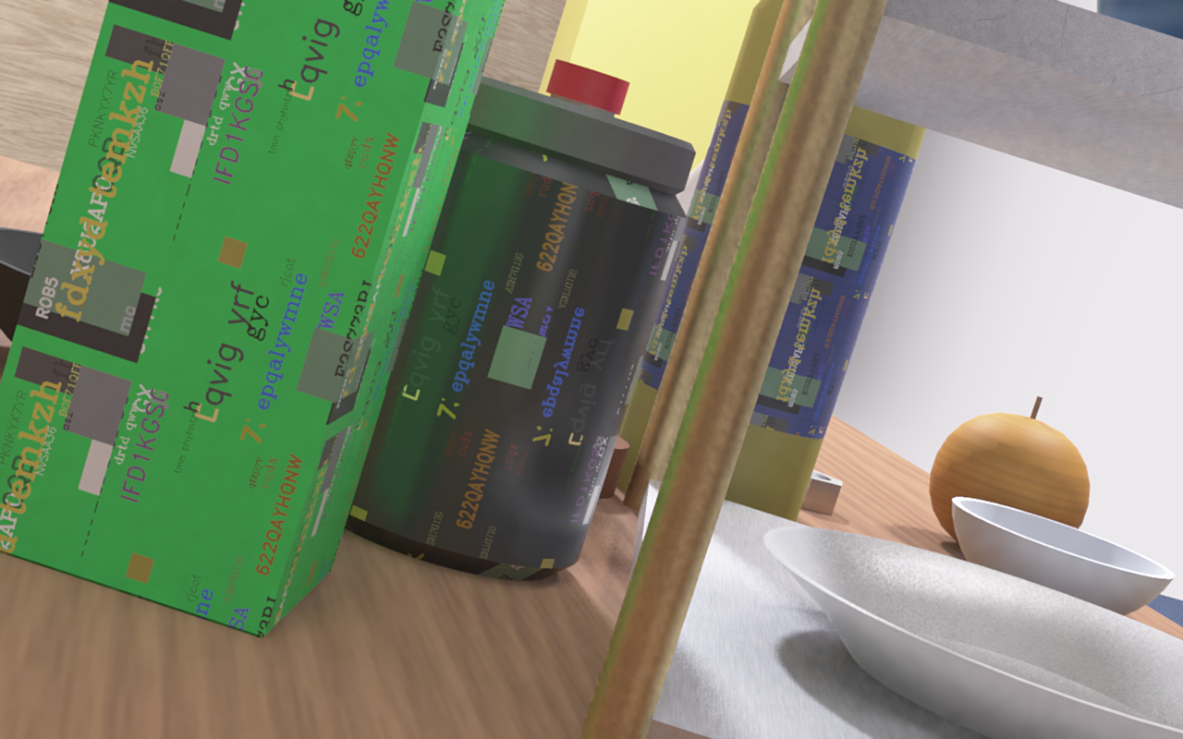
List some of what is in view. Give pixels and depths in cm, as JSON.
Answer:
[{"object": "bowl", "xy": [1054, 562], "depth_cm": 72.7}]

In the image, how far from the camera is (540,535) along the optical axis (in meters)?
0.526

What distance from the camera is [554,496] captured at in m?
0.525

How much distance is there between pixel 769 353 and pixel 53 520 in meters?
0.154

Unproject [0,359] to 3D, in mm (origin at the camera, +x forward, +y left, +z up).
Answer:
(610, 185, 3)

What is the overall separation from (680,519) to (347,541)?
0.516 ft

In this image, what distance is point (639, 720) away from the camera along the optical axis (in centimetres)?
39.0

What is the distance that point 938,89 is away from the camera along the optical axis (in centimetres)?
50.8

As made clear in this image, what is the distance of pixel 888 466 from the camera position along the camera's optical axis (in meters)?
1.082

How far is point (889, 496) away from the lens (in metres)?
0.955

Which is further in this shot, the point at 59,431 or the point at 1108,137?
the point at 1108,137

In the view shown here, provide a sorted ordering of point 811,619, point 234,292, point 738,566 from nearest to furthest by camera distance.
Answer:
point 234,292
point 811,619
point 738,566

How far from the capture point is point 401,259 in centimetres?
43.1

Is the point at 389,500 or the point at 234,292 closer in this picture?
the point at 234,292

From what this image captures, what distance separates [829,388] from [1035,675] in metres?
0.205

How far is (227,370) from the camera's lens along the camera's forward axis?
0.404 m

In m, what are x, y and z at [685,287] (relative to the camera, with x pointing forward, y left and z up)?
(0.724, -0.035, 0.030)

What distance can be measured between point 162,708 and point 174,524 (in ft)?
0.213
